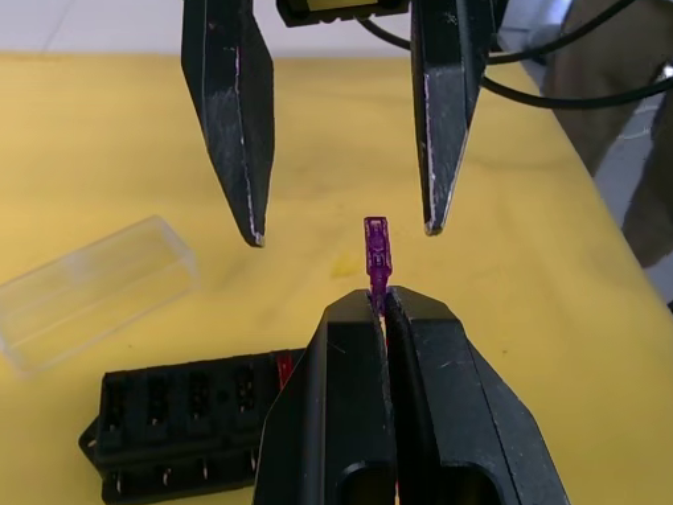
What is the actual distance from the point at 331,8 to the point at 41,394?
7.43 inches

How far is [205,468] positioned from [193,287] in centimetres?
9.5

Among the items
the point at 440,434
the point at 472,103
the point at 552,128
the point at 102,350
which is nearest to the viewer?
the point at 440,434

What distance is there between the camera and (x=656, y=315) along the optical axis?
266 mm

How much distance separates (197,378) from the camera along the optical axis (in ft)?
0.64

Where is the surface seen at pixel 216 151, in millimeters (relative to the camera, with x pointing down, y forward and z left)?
(-21, 106, 25)

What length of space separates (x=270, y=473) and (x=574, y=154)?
0.37 meters

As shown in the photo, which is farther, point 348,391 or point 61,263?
point 61,263

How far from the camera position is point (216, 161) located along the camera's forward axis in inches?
4.19

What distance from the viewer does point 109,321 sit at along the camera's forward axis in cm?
24.0

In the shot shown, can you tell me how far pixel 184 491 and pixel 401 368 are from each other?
0.476 ft

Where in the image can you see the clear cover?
(85, 290)

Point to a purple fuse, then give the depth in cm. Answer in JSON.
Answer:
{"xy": [377, 249], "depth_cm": 9.4}

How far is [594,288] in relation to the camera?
10.84 inches

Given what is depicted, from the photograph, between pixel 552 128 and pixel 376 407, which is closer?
pixel 376 407

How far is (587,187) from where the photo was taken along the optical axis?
0.34 meters

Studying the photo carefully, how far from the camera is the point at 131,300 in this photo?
0.25 meters

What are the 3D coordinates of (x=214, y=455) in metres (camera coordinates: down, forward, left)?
(0.074, 0.188, 0.045)

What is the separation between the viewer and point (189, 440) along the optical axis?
0.18 m
